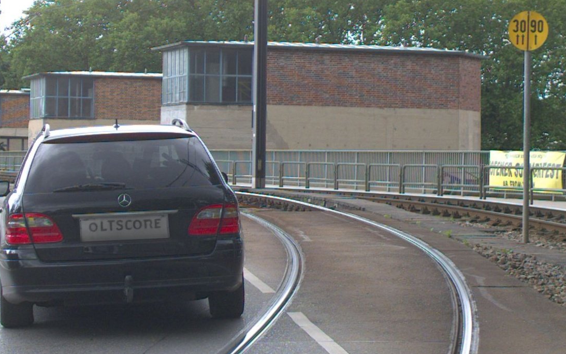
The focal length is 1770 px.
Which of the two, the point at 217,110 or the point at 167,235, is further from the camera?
the point at 217,110

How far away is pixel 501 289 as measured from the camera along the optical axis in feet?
53.1

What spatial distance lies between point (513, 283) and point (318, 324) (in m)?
3.69

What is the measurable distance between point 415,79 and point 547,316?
60.3m

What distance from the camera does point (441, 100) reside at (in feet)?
244

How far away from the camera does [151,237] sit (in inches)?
439

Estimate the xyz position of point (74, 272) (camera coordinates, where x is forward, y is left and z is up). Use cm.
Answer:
(1111, 130, -60)

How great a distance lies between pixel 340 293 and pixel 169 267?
16.2ft

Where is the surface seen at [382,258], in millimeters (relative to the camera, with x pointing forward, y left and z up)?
(20294, -1135, -917)

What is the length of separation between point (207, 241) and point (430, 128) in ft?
208

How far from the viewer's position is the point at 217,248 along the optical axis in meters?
11.3

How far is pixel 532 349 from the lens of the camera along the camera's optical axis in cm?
1192

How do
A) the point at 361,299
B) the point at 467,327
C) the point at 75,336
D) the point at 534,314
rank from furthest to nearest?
1. the point at 361,299
2. the point at 534,314
3. the point at 467,327
4. the point at 75,336

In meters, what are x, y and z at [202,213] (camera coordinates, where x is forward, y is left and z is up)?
(11.17, 0.51, -0.23)

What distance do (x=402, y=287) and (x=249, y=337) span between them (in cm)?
452

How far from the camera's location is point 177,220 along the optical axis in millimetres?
11236

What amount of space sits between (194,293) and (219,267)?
0.74 feet

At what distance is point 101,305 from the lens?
11.1 metres

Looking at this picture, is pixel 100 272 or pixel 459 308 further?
pixel 459 308

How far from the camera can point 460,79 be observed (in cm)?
7450

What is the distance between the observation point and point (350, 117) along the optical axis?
239ft

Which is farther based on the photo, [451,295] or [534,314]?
[451,295]

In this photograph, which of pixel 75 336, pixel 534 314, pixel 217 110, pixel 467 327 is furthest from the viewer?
pixel 217 110
